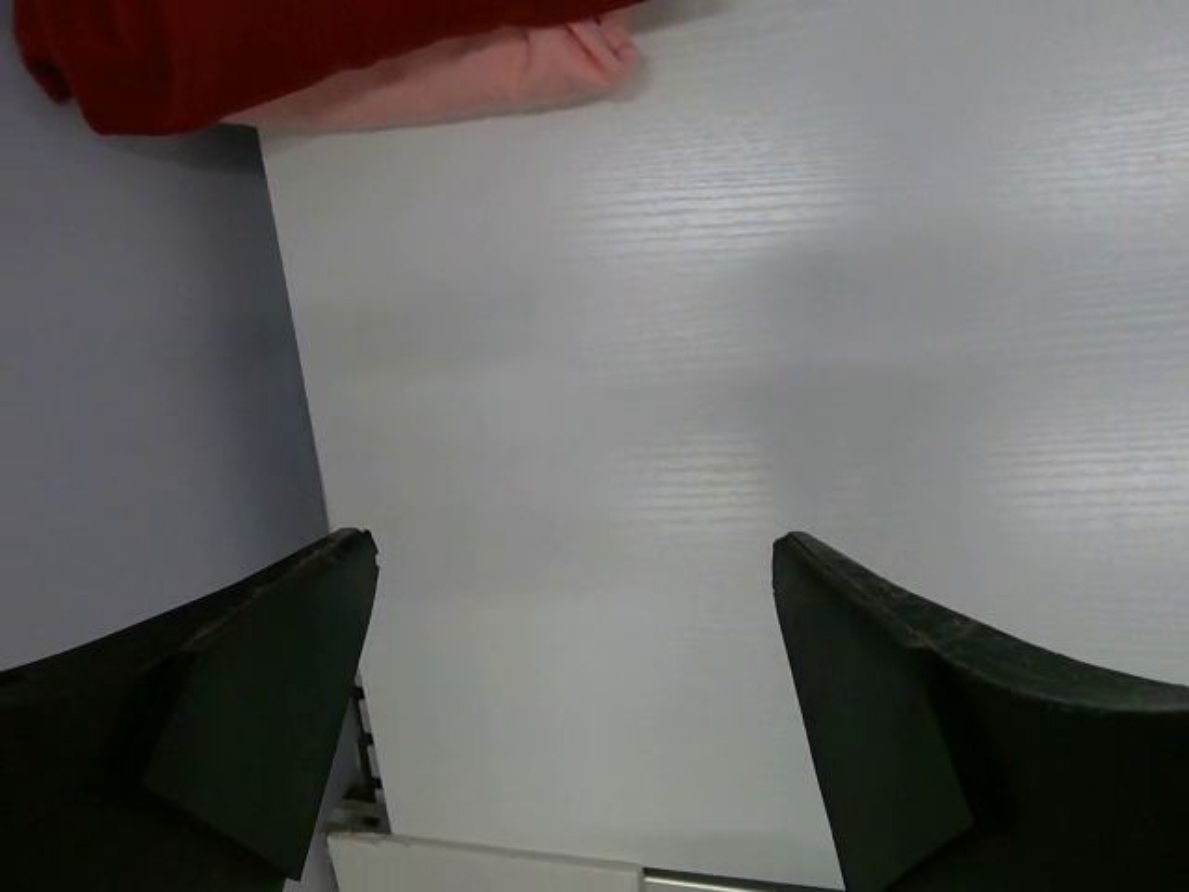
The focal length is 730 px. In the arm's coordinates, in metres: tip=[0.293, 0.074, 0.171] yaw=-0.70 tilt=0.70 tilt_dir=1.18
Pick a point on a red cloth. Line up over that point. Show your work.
Red cloth: pixel (151, 65)
Going straight down, the gripper lands at: (681, 410)
Gap right in the picture ≈ -0.171 m
Gap up in the picture ≈ 0.125 m
Picture right, in the arm's axes = (cos(yaw), sin(yaw)) = (cos(-0.70), sin(-0.70)) = (0.765, -0.644)
Picture up, in the arm's axes = (-sin(yaw), cos(yaw)) = (0.644, 0.765)
Move = gap right × picture right + gap up × picture up = -0.171 × (0.765, -0.644) + 0.125 × (0.644, 0.765) = (-0.050, 0.206) m
Goal = tip + move = (0.293, 0.074) + (-0.050, 0.206) = (0.243, 0.280) m
Length of the move = √((-0.050)² + 0.206²) = 0.212 m
Lined up already (within 0.02 m)? 0.212 ≥ 0.02, so no
